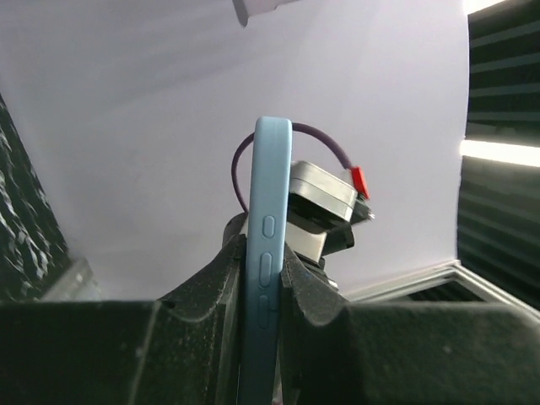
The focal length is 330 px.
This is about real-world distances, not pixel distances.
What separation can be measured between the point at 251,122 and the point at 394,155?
1.131ft

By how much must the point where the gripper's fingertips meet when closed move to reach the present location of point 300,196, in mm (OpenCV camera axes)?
(23, -23, 37)

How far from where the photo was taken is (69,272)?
69.6 cm

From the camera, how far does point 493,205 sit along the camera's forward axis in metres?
2.255

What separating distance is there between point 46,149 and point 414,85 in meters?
0.794

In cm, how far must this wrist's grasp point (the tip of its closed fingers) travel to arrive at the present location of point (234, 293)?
5.7

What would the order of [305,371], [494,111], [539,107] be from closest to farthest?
[305,371] < [539,107] < [494,111]

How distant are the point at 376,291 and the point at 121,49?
0.827m

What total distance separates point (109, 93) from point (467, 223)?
269.5cm

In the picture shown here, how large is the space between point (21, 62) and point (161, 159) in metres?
0.316

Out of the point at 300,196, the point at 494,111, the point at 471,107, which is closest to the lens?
the point at 300,196

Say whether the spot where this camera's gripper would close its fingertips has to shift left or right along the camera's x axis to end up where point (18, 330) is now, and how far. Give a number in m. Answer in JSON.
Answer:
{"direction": "left", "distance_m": 0.022}

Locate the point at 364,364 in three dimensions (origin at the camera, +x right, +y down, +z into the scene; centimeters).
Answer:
(0.9, 1.5, 3.1)

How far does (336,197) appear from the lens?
190 mm

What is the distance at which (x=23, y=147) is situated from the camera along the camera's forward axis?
64.3 cm

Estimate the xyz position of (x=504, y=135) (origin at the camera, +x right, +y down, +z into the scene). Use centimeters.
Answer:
(152.5, -44.3, 207.1)

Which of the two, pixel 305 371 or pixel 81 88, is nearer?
pixel 305 371

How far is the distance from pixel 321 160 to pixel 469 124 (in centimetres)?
212.7

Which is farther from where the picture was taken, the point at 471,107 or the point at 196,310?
the point at 471,107

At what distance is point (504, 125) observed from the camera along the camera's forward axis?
80.73 inches

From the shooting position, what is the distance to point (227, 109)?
69.3cm

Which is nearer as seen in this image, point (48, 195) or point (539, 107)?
point (48, 195)

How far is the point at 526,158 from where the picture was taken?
1787mm

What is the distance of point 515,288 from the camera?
7.204 ft

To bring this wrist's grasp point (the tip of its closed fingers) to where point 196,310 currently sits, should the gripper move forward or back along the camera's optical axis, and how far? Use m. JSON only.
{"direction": "back", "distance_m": 0.078}

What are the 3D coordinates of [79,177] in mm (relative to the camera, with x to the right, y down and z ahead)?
(-393, -59, 699)

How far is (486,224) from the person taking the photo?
234.7cm
